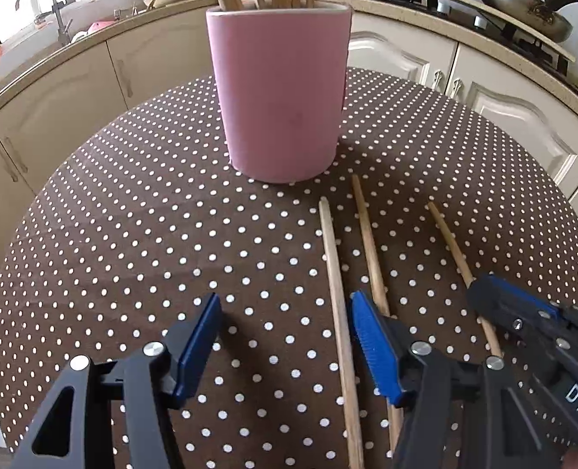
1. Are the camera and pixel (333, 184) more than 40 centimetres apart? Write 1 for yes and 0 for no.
0
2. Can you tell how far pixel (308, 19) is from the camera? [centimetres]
9.0 centimetres.
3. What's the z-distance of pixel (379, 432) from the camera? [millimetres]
90 millimetres.
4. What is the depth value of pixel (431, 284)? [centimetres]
13.2 centimetres.
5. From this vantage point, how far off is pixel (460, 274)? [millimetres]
134 millimetres.
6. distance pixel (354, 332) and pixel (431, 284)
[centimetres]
5.3 centimetres.
